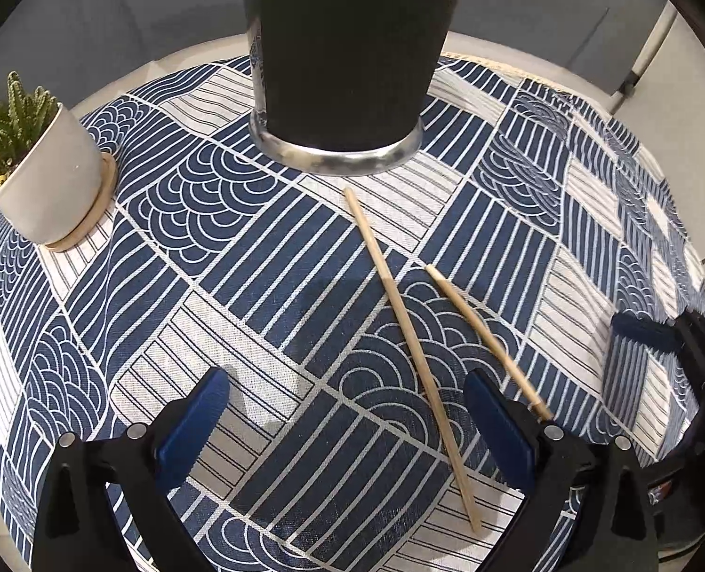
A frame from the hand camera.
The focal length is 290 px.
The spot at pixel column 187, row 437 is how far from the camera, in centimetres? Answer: 6.8 centimetres
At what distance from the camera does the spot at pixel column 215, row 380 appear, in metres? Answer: 0.095 metres
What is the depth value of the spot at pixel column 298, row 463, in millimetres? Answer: 101 millimetres
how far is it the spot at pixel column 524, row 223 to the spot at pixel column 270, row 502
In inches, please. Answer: 8.2 inches
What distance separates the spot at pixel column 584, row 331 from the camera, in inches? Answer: 5.5 inches
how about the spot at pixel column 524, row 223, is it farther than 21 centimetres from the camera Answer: no
